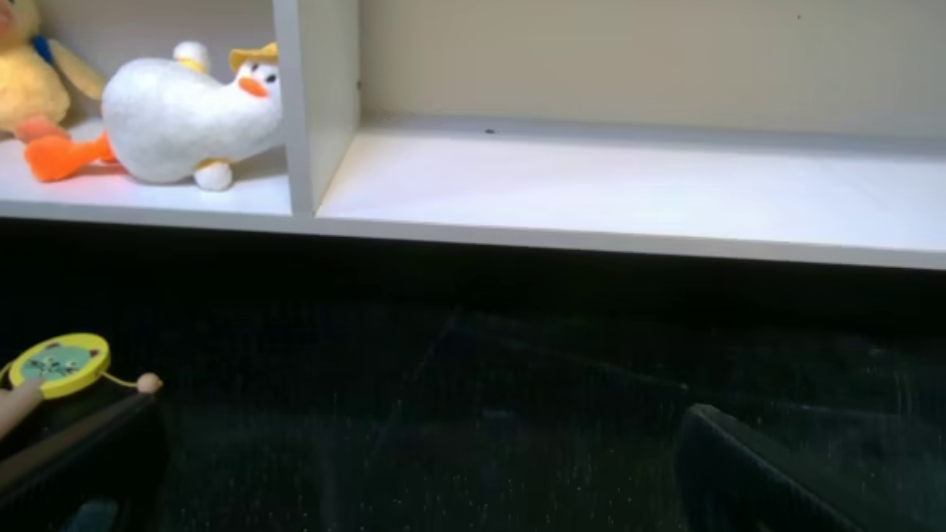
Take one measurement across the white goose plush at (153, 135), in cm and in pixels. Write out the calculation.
True size ~ 7.3 cm
Edges: (153, 180), (155, 59)
Size in pixels = sqrt((155 - 153)**2 + (180 - 59)**2) = 121 px
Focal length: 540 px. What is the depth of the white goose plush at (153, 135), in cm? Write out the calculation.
Depth = focal length * true size / size in pixels = 540 * 7.3 / 121 = 32.6 cm
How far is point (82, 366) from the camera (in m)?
0.305
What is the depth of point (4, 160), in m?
0.370
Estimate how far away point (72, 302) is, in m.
0.384
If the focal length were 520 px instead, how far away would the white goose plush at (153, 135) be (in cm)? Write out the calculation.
Depth = focal length * true size / size in pixels = 520 * 7.3 / 121 = 31.4 cm
